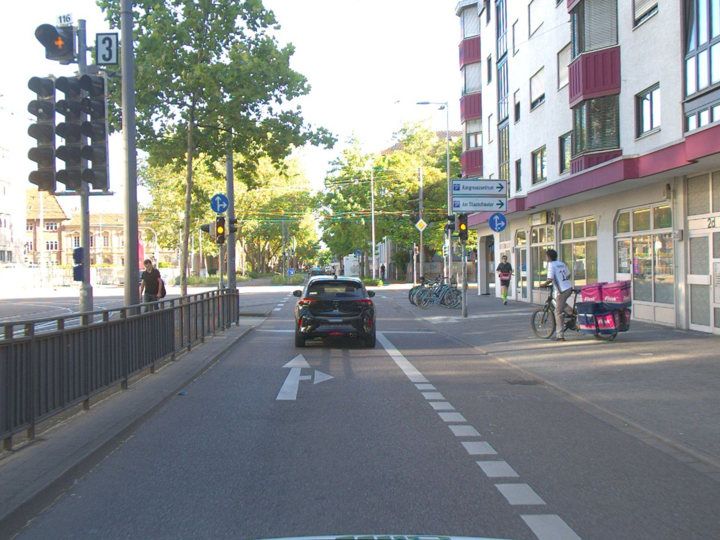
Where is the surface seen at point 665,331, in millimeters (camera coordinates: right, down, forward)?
(6766, 1309, 16135)

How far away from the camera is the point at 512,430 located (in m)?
7.22

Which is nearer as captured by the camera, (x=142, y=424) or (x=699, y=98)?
(x=142, y=424)

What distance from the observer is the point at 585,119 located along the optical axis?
20917 mm

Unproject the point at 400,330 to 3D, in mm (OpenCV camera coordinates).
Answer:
(1103, 1579, 19767)

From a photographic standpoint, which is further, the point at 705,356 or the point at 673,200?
the point at 673,200

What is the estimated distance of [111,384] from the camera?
8.25 meters

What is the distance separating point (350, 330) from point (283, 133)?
201 inches

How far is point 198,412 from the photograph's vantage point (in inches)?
314

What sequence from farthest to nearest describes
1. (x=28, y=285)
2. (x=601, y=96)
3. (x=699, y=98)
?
(x=28, y=285) > (x=601, y=96) > (x=699, y=98)

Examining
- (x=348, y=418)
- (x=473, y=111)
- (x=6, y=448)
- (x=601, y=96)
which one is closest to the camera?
(x=6, y=448)

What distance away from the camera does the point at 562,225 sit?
1000 inches

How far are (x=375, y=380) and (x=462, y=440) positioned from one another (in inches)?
153

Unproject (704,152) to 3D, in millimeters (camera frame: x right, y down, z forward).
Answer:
(6370, -2076, 13481)

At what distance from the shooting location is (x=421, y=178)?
2666 inches

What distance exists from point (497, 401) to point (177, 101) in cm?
963

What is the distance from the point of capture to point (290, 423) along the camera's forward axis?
7524 millimetres

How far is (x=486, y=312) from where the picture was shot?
24750 millimetres

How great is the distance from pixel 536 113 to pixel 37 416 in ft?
81.1

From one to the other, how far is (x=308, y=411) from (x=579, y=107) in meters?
16.1

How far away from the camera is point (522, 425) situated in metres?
7.44

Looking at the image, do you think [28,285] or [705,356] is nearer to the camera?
[705,356]

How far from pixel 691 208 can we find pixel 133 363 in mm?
13018
